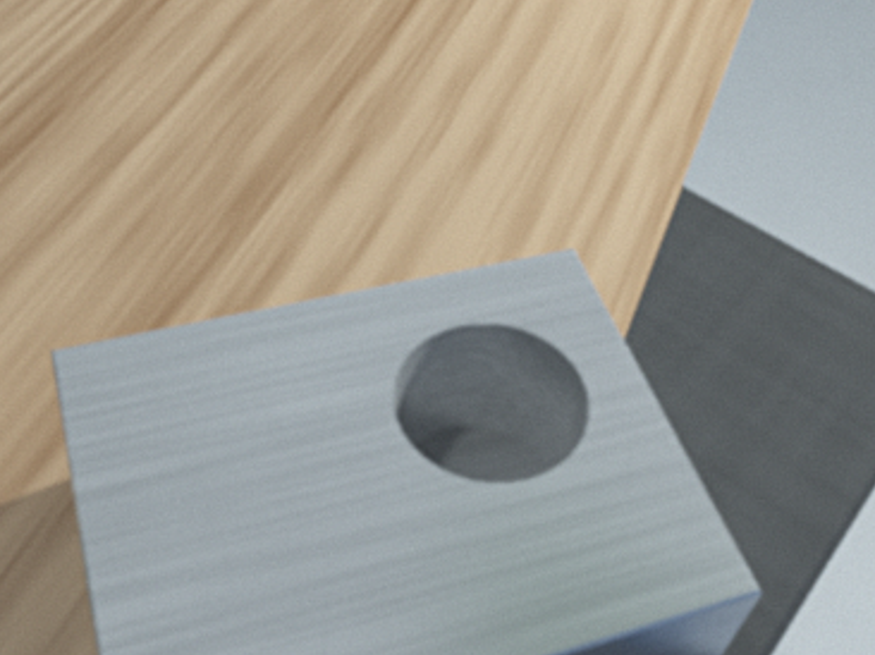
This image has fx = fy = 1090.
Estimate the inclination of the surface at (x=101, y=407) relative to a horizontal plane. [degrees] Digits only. 0
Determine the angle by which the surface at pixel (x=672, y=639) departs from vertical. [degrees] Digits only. 0
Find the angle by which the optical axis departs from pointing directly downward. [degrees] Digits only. 40
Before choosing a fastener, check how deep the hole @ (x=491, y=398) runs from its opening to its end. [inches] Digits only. 1.2
